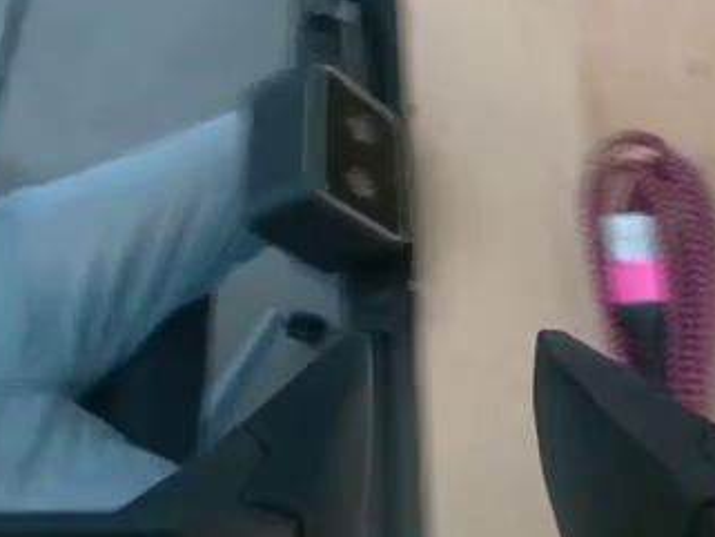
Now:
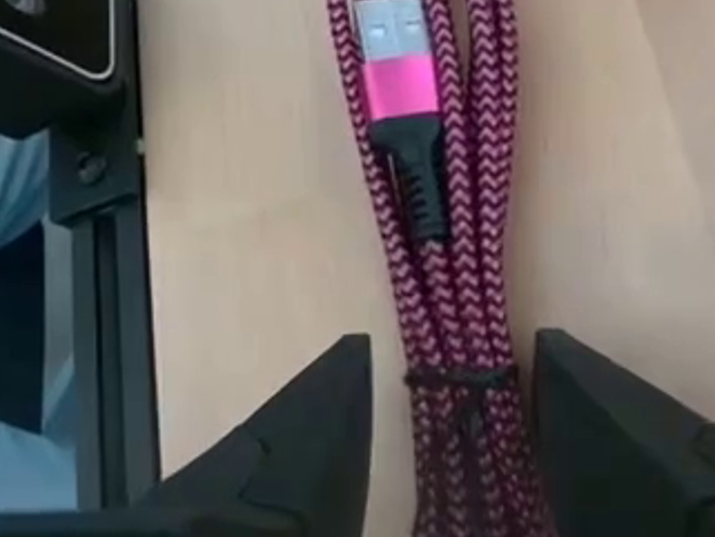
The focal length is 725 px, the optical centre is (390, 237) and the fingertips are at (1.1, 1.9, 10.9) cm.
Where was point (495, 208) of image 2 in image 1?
[702, 367]
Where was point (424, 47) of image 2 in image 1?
[655, 254]
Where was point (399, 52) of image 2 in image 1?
[636, 255]
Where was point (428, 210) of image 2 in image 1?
[654, 368]
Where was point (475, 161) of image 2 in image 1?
[688, 331]
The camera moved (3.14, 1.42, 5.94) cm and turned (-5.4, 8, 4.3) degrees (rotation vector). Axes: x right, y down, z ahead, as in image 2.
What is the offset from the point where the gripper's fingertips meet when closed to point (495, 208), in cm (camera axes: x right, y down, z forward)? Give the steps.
In image 1: (702, 367)
Lens distortion: small
Without the rotation = (702, 367) rotated by (5.4, -8, -4.3) degrees = (591, 274)
Parallax in x = 591 - 495 = 96 px
Pixels from centre = 591 - 390 = 201 px
Depth = (focal length · move right - pixels from centre · move ahead) / parallax = (725 · 3.14 - 201 · 5.94) / 96 = (2276.5 - 1193.94) / 96 = 1082.56 / 96 = 11.3 cm
Right of the camera = (x - centre x) · depth / focal length = (495 - 390) · 11.3 / 725 = 1.6 cm
Down from the camera = (y - centre y) · depth / focal length = (208 - 237) · 11.3 / 725 = -0.5 cm
From the fingertips = (right, down, depth) - fingertips = (1.6, -0.5, 11.3) - (1.1, 1.9, 10.9) = (0.5, -2.4, 0.4) cm
If I closed now, would that point be between the fingertips? no
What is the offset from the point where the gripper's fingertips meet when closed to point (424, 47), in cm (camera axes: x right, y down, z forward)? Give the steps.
In image 1: (655, 254)
Lens distortion: small
Without the rotation = (655, 254) rotated by (5.4, -8, -4.3) degrees = (544, 171)
Parallax in y = 171 - 47 = 124 px
Pixels from centre = 171 - 237 = -66 px
Depth = (focal length · move down - pixels from centre · move ahead) / parallax = (725 · 1.42 - (-66) · 5.94) / 124 = (1029.5 - (-392.04)) / 124 = 1421.54 / 124 = 11.5 cm
Right of the camera = (x - centre x) · depth / focal length = (424 - 390) · 11.5 / 725 = 0.5 cm
Down from the camera = (y - centre y) · depth / focal length = (47 - 237) · 11.5 / 725 = -3.0 cm
From the fingertips = (right, down, depth) - fingertips = (0.5, -3.0, 11.5) - (1.1, 1.9, 10.9) = (-0.6, -4.9, 0.6) cm
If I closed now, would that point be between the fingertips? no
